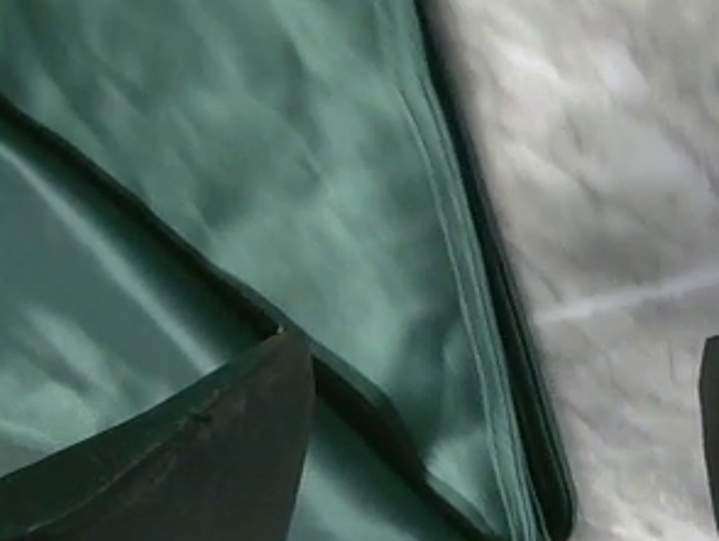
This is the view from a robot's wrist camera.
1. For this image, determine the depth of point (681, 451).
Approximately 18.3 cm.
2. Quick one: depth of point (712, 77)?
Approximately 13.6 cm.
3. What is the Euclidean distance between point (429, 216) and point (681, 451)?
Approximately 6.8 cm.
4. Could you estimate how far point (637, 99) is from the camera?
Approximately 14.5 cm.
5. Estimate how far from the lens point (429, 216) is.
Approximately 17.9 cm.
